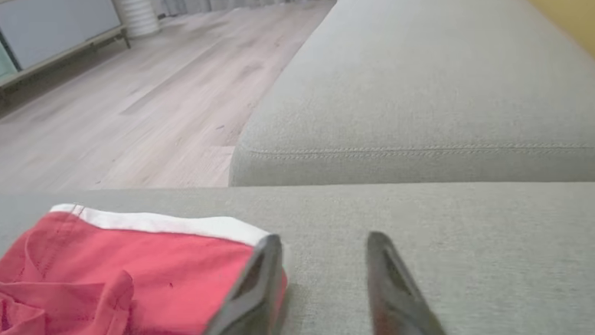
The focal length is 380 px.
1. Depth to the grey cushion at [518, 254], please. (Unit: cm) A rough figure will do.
The grey cushion at [518, 254] appears at a camera distance of 23 cm.
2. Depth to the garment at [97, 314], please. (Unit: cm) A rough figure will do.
The garment at [97, 314] appears at a camera distance of 18 cm.
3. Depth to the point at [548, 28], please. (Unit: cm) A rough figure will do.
The point at [548, 28] appears at a camera distance of 69 cm.
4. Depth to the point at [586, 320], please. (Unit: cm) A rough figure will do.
The point at [586, 320] appears at a camera distance of 18 cm.
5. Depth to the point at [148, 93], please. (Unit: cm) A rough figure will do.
The point at [148, 93] appears at a camera distance of 194 cm.
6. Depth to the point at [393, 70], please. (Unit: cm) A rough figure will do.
The point at [393, 70] appears at a camera distance of 59 cm.
